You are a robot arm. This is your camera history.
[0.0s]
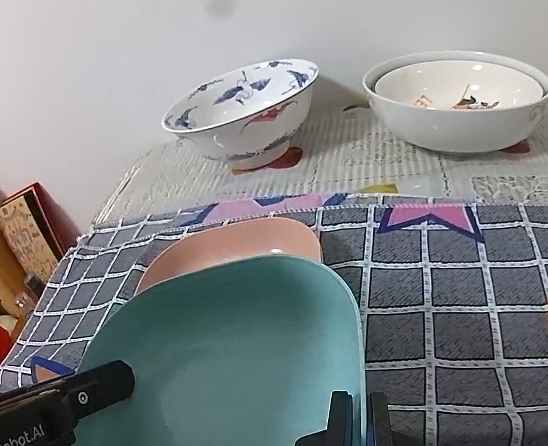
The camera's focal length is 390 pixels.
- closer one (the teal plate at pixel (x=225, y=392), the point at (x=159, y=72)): the teal plate at pixel (x=225, y=392)
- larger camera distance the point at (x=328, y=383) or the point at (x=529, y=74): the point at (x=529, y=74)
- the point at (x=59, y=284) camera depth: 39.3 centimetres
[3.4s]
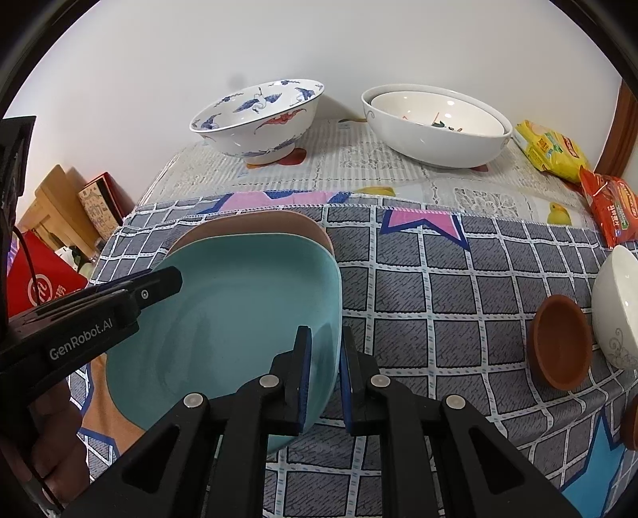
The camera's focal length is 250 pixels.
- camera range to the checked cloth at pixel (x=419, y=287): 17.2 centimetres
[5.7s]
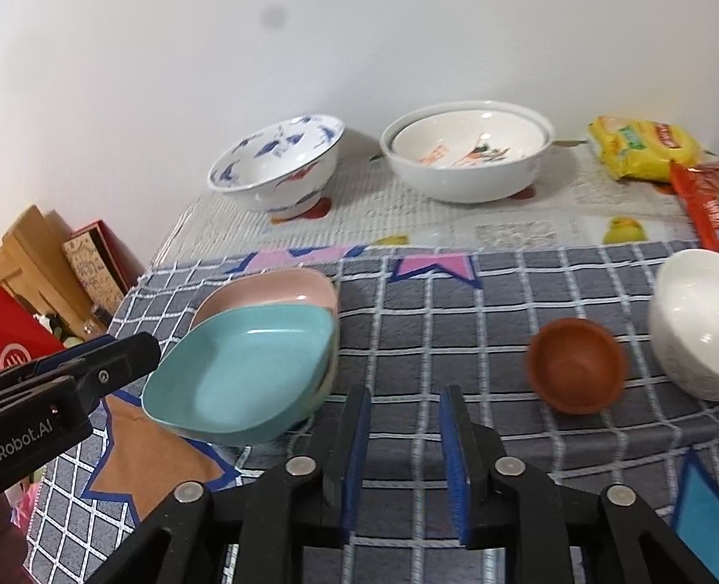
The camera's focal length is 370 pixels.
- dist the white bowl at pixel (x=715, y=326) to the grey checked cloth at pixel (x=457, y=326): 22.1 centimetres
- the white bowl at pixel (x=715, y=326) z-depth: 18.7 centimetres
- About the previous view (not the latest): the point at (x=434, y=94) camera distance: 27.7 centimetres
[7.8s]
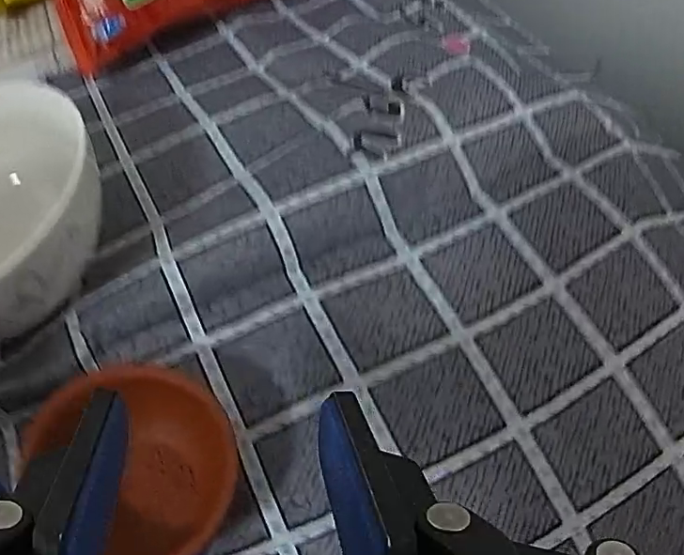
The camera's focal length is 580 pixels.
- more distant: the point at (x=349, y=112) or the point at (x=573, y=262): the point at (x=349, y=112)
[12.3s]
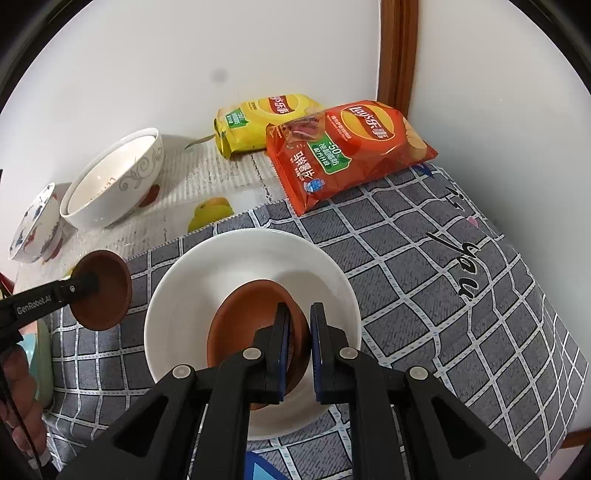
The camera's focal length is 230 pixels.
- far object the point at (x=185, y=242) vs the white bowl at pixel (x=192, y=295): the point at (x=185, y=242)
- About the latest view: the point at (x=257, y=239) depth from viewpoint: 14.3 centimetres
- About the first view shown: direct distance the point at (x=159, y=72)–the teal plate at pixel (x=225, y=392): 49.6 centimetres
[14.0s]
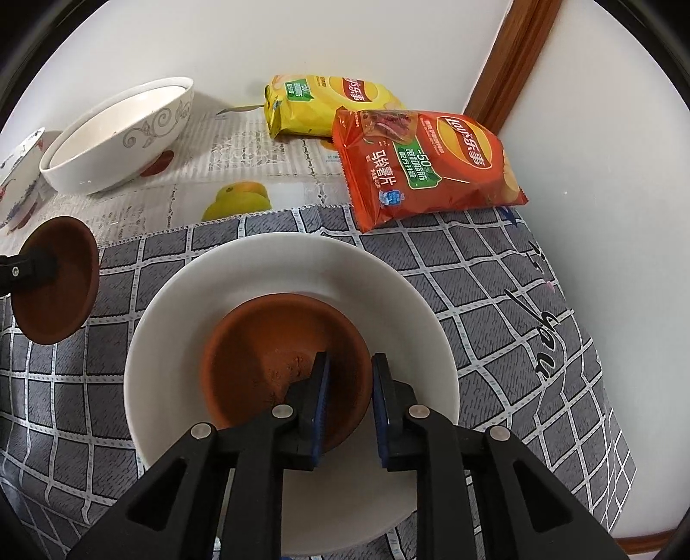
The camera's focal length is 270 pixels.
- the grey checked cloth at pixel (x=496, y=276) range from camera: 20.1 centimetres
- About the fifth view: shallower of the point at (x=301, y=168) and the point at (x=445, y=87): the point at (x=301, y=168)
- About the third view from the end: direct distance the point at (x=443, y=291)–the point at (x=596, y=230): 7.1 centimetres
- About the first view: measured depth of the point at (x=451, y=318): 21.6 centimetres
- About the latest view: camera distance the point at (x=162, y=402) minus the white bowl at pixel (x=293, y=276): -4.0 centimetres
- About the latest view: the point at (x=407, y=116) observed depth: 18.3 centimetres
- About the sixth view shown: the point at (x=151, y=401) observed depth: 7.0 centimetres
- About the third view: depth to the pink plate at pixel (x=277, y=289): 33.2 centimetres
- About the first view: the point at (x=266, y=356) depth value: 16.1 centimetres
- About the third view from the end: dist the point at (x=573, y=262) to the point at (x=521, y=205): 3.4 centimetres
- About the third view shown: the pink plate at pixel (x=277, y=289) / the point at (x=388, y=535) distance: 22.5 centimetres
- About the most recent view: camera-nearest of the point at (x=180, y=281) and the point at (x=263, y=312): the point at (x=180, y=281)
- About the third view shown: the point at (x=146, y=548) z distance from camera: 4.9 centimetres
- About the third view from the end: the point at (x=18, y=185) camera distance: 22.5 centimetres
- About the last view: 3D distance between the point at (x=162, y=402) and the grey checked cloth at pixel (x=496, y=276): 23.8 centimetres
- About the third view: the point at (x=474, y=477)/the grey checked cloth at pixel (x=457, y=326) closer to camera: the point at (x=474, y=477)
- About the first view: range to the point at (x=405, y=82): 42.2 centimetres
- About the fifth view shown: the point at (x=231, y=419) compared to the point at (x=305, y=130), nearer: the point at (x=231, y=419)
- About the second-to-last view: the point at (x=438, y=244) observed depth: 18.8 centimetres
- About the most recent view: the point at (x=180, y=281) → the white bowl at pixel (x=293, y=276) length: 4.9 centimetres
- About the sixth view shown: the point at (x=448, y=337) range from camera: 16.1 centimetres
